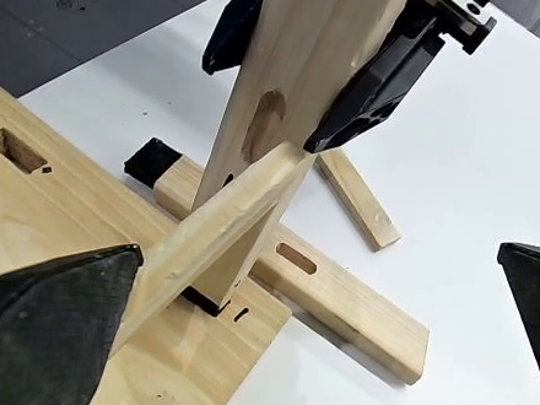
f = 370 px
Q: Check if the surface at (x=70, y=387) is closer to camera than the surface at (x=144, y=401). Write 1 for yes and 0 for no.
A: 1
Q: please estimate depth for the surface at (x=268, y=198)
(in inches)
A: around 6.1 inches
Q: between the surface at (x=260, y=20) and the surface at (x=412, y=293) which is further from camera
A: the surface at (x=412, y=293)
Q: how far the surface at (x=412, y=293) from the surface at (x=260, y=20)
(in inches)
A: around 8.7 inches
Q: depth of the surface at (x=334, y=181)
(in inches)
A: around 12.5 inches
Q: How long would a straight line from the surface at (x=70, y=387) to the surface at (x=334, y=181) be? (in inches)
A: around 10.5 inches
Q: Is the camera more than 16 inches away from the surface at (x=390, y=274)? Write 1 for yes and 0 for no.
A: 0
